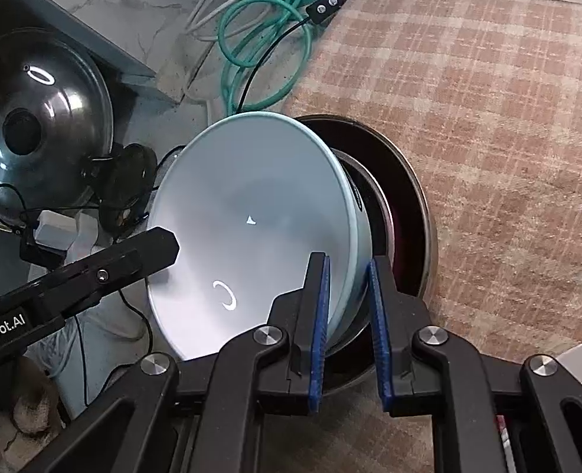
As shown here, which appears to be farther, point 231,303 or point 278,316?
point 231,303

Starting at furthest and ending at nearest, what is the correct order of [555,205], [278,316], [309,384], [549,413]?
[555,205], [278,316], [309,384], [549,413]

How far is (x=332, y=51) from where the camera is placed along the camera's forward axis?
10.77 inches

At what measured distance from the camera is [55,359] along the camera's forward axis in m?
0.522

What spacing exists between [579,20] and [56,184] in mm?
661

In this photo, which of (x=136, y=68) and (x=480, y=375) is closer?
(x=480, y=375)

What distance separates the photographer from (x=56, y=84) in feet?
1.458

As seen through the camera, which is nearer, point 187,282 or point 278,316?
point 278,316

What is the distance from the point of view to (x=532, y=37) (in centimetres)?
18.2

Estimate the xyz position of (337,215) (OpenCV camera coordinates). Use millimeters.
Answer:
(17, -8, 133)

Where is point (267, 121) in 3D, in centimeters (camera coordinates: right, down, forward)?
(-1.0, -4.6, 14.1)

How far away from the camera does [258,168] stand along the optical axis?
152 millimetres

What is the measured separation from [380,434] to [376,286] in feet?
0.490

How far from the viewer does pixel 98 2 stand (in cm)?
32.4

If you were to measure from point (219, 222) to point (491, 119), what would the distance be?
172 mm

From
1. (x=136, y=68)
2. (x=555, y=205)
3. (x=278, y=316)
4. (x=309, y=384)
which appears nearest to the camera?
(x=309, y=384)

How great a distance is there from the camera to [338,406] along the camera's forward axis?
221 millimetres

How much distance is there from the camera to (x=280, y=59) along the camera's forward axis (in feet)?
1.192

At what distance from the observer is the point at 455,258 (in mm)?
193

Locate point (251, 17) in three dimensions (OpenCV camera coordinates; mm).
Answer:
(-61, -284, 418)

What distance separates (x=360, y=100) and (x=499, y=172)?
11.8 cm

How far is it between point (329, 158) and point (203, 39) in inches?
13.28

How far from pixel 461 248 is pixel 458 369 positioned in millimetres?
139
